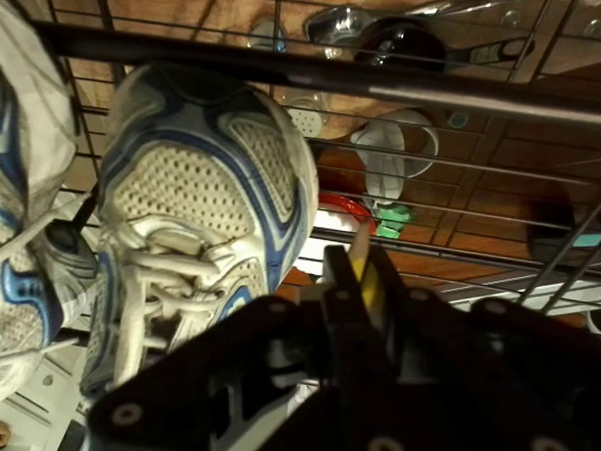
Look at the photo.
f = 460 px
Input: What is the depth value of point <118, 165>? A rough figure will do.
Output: Approx. 18cm
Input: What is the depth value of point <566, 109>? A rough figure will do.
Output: Approx. 20cm
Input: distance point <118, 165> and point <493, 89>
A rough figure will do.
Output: Approx. 16cm
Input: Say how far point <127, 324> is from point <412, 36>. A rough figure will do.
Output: Approx. 40cm
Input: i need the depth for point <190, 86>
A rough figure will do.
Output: Approx. 17cm
